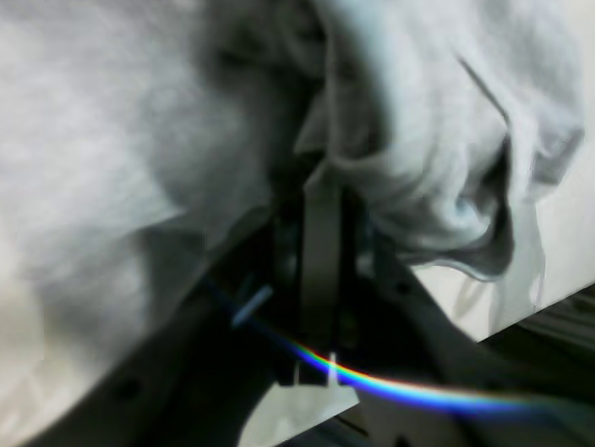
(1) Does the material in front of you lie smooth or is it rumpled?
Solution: It is rumpled, with visible folds.
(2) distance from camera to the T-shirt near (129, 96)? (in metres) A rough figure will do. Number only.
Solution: 0.14
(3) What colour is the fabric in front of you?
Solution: The fabric is grey.
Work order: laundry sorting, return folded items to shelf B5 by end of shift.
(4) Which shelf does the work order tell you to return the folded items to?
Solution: Shelf B5
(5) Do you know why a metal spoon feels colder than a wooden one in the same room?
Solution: Metal conducts heat away from the hand faster than wood does.
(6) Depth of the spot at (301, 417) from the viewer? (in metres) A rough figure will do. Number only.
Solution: 0.22
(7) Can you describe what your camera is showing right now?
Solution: My dark gripper is over a crumpled grey piece of fabric on a pale surface, with a rainbow-coloured streak of light near the bottom.
